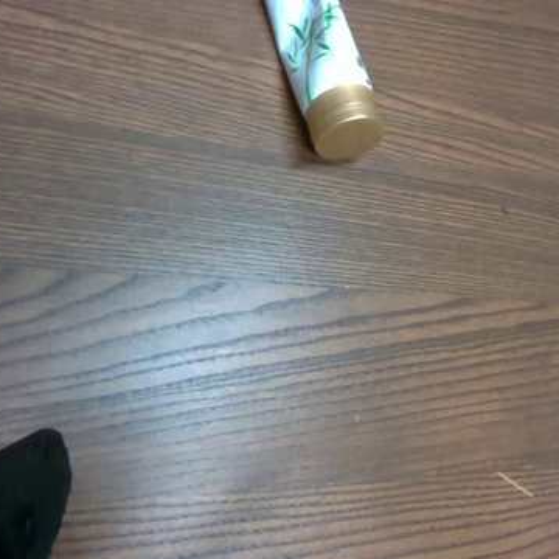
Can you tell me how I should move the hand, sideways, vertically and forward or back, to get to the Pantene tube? 0.2 inches left, 2.4 inches up and 11.3 inches forward in the gripper frame.
